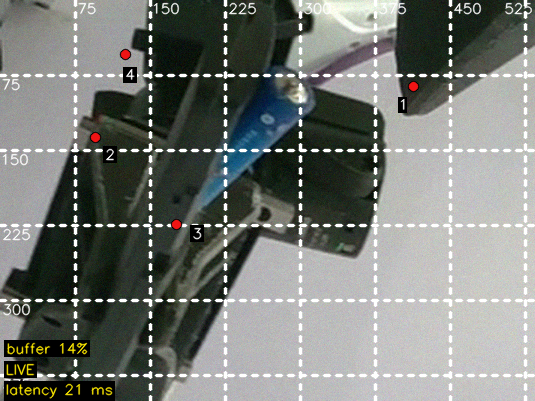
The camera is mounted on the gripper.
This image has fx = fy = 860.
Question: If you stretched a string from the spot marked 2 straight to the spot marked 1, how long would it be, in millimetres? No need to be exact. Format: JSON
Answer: {"result_mm": 160}

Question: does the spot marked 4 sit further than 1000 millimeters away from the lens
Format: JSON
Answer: {"result": false}

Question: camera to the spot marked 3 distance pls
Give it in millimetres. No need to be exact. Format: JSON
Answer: {"result_mm": 172}

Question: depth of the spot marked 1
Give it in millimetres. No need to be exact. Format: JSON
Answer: {"result_mm": 136}

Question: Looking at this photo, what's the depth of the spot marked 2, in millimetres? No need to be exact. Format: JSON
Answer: {"result_mm": 276}

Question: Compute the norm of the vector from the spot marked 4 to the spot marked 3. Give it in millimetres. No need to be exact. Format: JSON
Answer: {"result_mm": 649}

